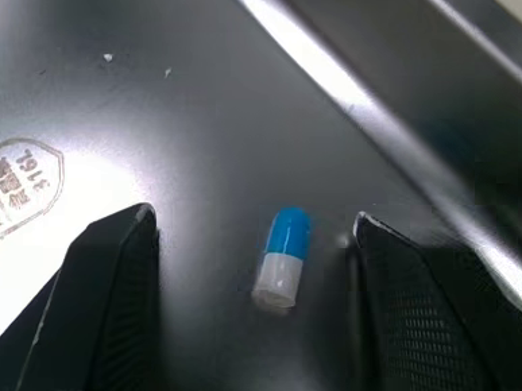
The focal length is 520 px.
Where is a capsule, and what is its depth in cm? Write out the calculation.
Pixel: (277, 283)
Edge pixels: (271, 306), (295, 208)
Apparent size = √((295 - 271)² + (306 - 208)²) = 101 px
Actual size ≈ 2.0 cm
Depth = focal length · actual size / apparent size = 520 · 2.0 / 101 = 10.3 cm
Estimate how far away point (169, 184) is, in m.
0.110
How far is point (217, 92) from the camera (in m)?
0.121
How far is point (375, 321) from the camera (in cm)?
9.7
